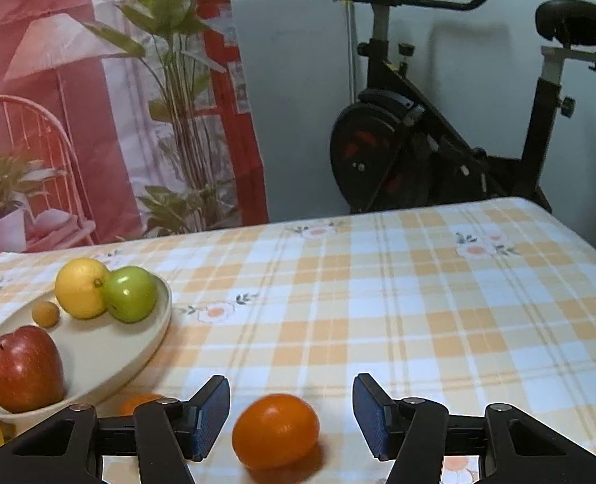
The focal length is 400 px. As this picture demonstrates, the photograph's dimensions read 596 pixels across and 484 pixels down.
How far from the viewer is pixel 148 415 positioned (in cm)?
8.3

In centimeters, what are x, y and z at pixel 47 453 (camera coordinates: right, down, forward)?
(-5.5, 4.4, 6.4)

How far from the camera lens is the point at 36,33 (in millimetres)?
599

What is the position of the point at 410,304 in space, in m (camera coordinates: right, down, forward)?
(0.083, 0.045, 0.284)

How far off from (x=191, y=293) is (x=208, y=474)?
201 mm

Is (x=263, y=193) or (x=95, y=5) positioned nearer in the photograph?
(x=95, y=5)

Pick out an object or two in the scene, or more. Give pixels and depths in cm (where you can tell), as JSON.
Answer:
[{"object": "plate", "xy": [140, 344]}, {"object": "lemon", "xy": [82, 288], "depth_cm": 30.3}, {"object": "checked tablecloth", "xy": [416, 301], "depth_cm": 28.7}, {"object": "red apple", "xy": [24, 368], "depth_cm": 19.2}, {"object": "small tan round fruit", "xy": [45, 314], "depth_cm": 31.7}, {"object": "orange kumquat", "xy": [276, 438], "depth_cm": 16.1}]

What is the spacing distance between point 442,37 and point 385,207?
683 millimetres

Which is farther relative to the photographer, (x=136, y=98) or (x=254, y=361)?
(x=136, y=98)

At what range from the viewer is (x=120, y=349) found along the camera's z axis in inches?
11.05

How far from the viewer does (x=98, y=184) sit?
0.794 metres

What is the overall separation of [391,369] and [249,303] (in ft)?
0.453

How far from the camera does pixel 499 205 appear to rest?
1.484 ft

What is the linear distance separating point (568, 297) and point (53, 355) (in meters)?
0.374

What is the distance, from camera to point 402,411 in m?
0.095

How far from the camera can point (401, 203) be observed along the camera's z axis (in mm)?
1340

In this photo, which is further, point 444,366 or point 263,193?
point 263,193

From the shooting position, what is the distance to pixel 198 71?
3.000 ft
